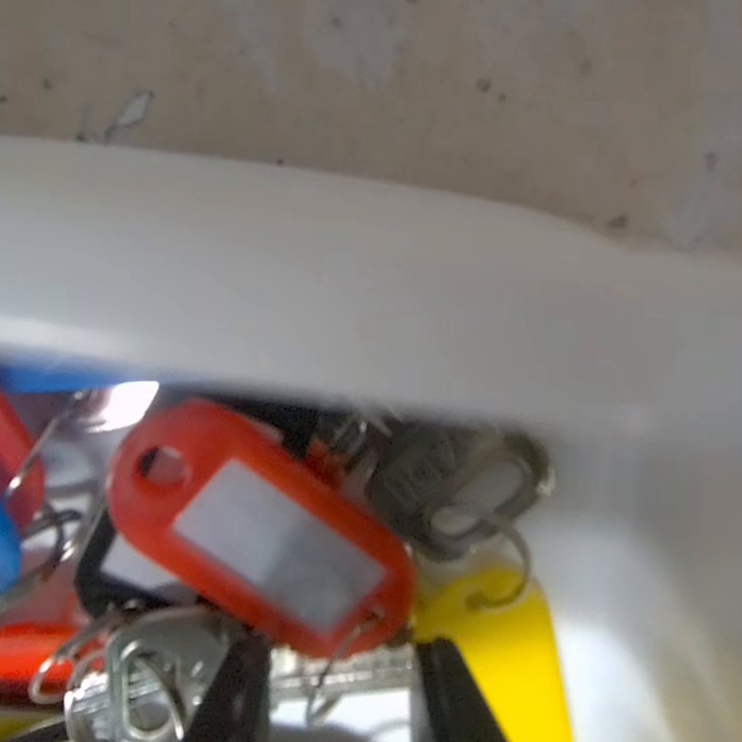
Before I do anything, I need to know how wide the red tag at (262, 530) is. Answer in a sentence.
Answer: Edge to edge, the red tag at (262, 530) spans 2.2 cm.
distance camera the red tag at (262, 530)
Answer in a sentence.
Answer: The red tag at (262, 530) lies at roughly 8.9 cm from the camera.
